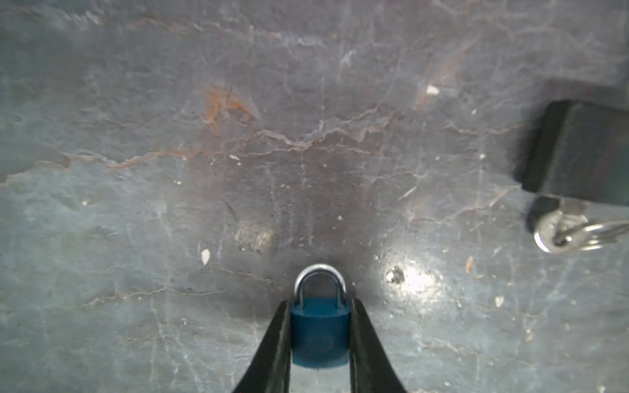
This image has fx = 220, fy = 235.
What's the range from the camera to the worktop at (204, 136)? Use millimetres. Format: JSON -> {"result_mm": 83}
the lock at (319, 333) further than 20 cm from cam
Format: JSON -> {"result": false}
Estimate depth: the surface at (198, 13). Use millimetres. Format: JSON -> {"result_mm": 74}
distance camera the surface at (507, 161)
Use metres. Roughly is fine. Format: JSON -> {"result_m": 0.08}
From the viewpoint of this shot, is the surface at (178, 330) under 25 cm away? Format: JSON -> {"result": true}
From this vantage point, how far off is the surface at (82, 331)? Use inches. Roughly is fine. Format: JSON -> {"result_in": 4}
